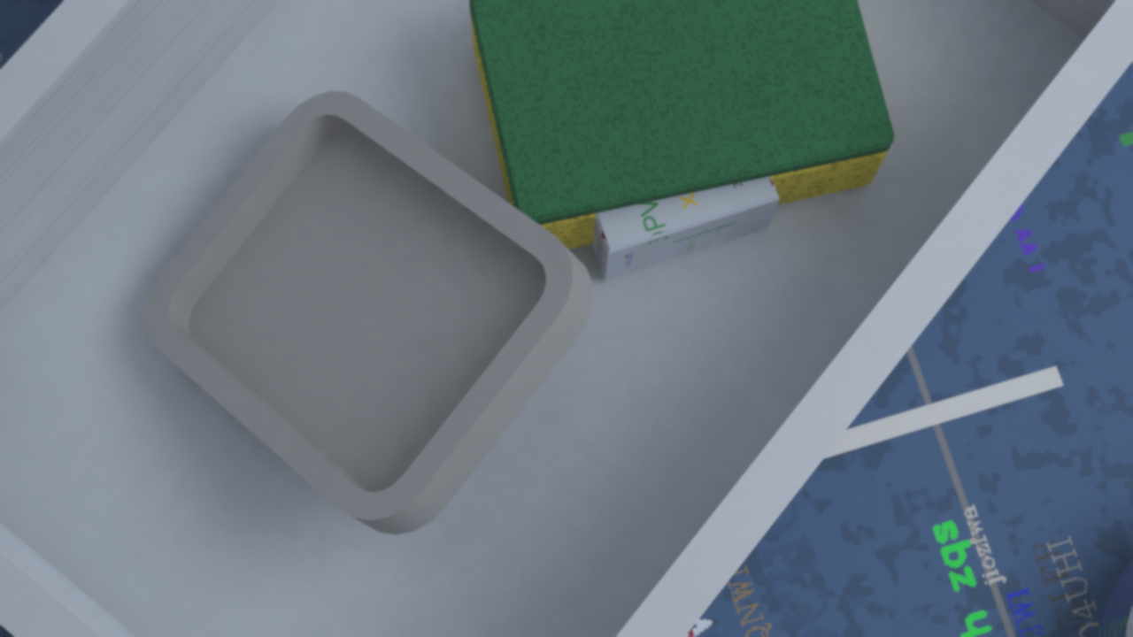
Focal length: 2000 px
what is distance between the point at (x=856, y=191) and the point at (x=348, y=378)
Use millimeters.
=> Around 144 mm.
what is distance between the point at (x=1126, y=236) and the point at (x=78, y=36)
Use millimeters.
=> Around 271 mm.
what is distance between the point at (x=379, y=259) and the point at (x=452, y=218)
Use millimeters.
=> Around 21 mm.
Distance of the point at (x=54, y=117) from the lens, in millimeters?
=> Around 466 mm.
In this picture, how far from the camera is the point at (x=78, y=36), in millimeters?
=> Around 456 mm.
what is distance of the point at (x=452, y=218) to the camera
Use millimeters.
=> Around 487 mm.
